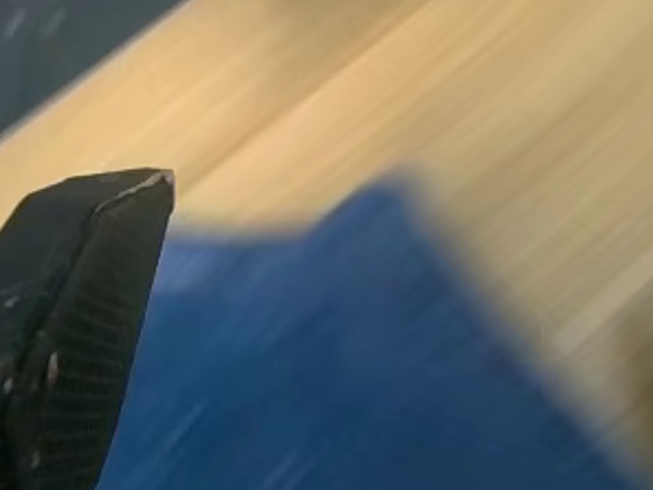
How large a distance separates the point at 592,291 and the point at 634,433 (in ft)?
0.086

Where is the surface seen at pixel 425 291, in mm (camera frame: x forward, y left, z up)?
(150, -17, -8)

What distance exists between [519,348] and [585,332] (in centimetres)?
1.3

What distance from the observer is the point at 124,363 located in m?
0.091

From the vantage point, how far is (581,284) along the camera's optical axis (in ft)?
0.506

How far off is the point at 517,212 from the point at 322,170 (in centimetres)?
4.0

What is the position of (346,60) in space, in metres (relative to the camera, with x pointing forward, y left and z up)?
(0.181, -0.004, 0.039)

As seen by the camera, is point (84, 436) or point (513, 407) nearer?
point (84, 436)

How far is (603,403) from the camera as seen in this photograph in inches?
5.63

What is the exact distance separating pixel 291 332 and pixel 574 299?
51 mm

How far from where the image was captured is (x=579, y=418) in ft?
0.459

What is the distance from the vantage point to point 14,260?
75 millimetres

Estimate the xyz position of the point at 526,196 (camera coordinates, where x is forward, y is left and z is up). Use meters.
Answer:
(0.163, -0.039, 0.009)

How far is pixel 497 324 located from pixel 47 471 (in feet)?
0.304

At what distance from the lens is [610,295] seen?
15.3cm

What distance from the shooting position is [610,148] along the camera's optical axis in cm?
16.3

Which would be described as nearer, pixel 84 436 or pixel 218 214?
pixel 84 436

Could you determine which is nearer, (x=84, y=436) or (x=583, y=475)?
(x=84, y=436)

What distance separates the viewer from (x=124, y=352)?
91mm

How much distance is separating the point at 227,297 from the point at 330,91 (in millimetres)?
53

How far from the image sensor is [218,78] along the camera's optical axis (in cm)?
18.5
